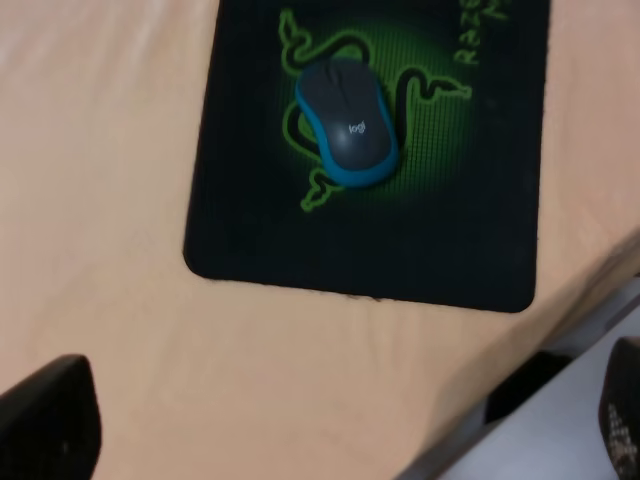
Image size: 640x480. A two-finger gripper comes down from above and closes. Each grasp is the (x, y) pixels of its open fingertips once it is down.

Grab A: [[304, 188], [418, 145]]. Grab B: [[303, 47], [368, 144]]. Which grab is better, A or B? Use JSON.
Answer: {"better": "A", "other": "finger_hits_object"}

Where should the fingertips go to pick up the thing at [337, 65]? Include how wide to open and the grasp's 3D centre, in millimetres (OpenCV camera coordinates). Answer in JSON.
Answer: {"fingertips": [[294, 138], [397, 110]], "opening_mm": 76, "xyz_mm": [15, -84, 429]}

